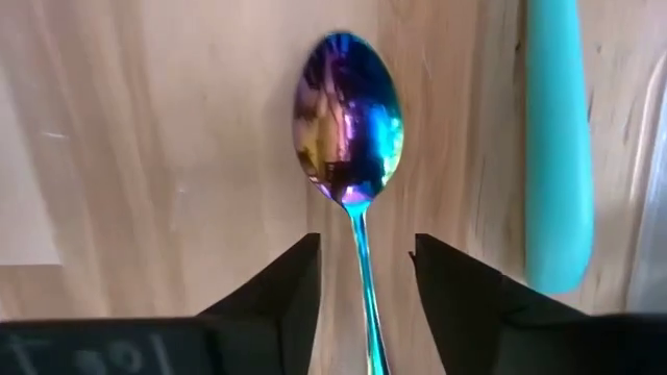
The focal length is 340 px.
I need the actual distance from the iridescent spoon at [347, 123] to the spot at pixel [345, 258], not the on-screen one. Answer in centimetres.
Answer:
5.6 centimetres
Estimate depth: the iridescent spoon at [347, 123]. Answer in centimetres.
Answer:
10.2 centimetres
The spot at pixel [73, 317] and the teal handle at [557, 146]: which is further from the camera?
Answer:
The spot at pixel [73, 317]
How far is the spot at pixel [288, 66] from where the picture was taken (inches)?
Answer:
4.5 inches
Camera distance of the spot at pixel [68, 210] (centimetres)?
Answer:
13.2 centimetres
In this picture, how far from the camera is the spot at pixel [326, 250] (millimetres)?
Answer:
131 millimetres
